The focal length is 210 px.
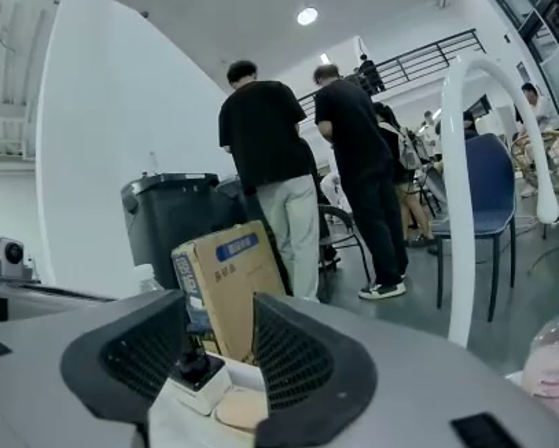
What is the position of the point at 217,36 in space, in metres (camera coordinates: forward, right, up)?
(3.988, -1.308, 4.916)

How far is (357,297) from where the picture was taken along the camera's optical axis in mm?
1461

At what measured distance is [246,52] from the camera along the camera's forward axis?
16.135 feet

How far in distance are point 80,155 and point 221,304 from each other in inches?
29.01

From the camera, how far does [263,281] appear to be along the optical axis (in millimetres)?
1107

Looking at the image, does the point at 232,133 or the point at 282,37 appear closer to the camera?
the point at 232,133

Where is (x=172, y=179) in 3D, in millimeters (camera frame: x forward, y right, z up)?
(886, -507, 210)

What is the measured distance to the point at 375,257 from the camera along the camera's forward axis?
134.5cm

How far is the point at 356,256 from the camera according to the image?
228.2cm

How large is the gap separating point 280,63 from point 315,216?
22.442 feet

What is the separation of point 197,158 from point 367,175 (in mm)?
1484

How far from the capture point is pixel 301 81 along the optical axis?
19.693 ft

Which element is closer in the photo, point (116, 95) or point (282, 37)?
point (116, 95)

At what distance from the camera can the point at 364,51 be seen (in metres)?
4.892

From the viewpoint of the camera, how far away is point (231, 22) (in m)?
3.697

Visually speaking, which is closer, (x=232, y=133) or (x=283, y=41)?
(x=232, y=133)

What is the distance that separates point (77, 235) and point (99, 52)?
0.693m
